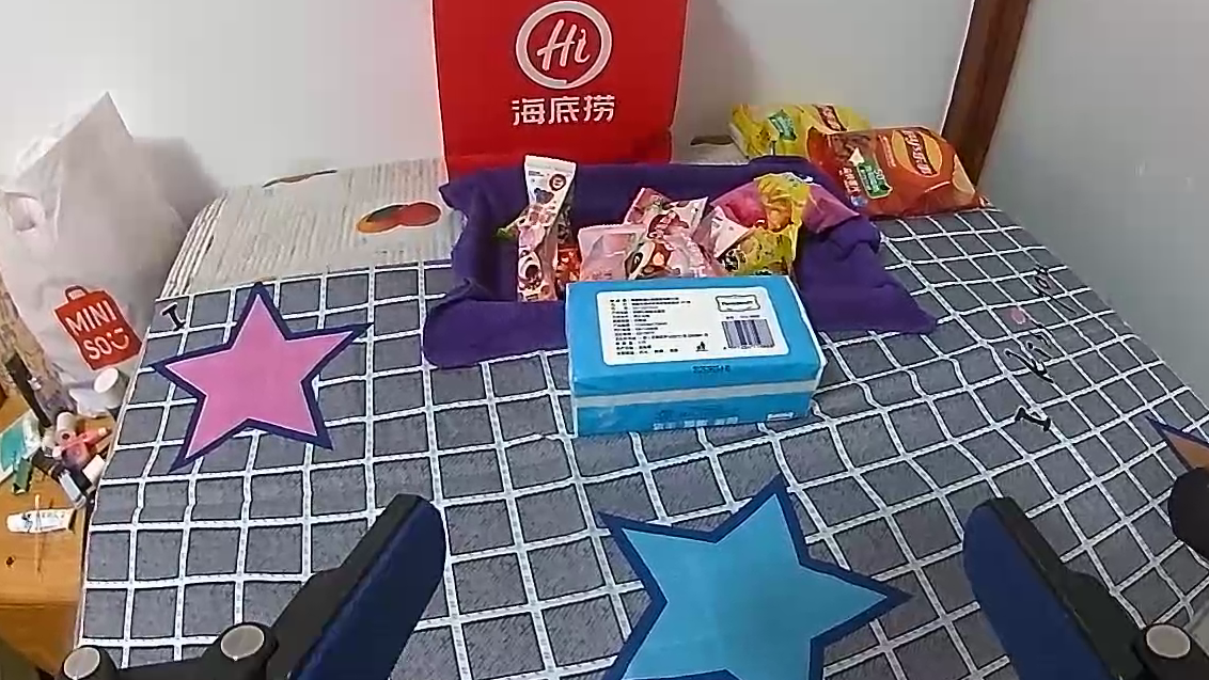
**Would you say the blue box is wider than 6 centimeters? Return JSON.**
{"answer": true}

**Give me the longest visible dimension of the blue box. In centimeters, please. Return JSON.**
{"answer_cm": 15.5}

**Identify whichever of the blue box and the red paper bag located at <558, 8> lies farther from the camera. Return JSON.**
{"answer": "red paper bag"}

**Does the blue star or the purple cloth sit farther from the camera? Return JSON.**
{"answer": "purple cloth"}

